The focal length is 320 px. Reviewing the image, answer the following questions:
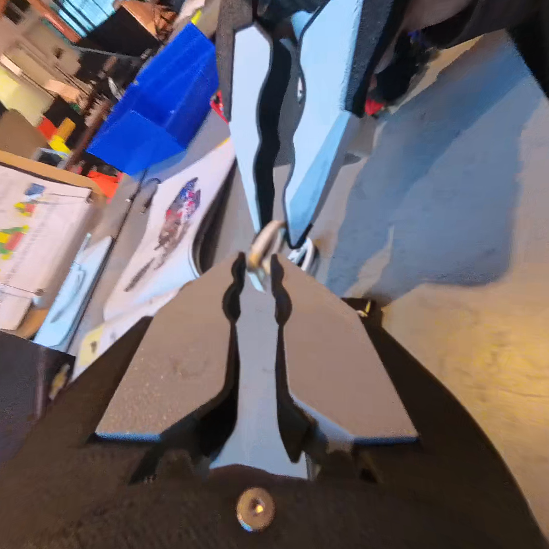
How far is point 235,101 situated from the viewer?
0.167 metres

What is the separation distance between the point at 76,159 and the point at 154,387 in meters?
2.199

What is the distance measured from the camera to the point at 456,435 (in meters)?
0.065

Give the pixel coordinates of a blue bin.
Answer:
(163, 111)

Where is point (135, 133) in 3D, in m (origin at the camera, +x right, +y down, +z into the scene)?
(-0.254, -0.254, 0.577)

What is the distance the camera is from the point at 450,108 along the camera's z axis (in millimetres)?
232

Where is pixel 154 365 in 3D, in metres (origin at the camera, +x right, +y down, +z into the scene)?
(-0.030, 0.023, 0.077)

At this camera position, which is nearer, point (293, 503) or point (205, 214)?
point (293, 503)

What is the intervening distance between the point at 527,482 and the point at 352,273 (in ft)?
0.422

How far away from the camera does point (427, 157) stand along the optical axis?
0.223 meters

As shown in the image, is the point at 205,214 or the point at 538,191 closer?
the point at 538,191

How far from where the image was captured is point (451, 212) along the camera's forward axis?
0.191 meters

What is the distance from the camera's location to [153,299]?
30.5cm

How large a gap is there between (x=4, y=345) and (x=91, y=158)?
207.4 cm

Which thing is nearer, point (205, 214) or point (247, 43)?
point (247, 43)

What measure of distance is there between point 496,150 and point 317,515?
0.217 metres

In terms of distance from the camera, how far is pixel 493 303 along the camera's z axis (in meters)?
0.154

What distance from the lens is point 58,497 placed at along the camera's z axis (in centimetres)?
5.1
